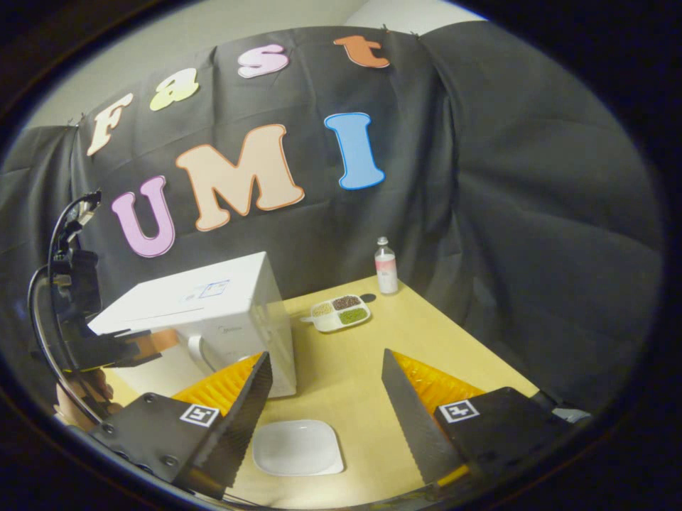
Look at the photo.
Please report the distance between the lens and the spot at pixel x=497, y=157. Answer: 53.1 centimetres.
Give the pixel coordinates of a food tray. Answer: x=339, y=313
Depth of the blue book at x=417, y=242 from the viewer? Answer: No blue book in view.
